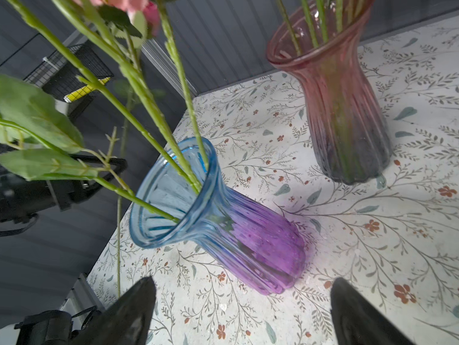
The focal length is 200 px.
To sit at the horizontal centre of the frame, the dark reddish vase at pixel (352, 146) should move left.
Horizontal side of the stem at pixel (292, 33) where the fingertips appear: left
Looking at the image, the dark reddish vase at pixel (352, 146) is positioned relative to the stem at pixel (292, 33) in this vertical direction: down.
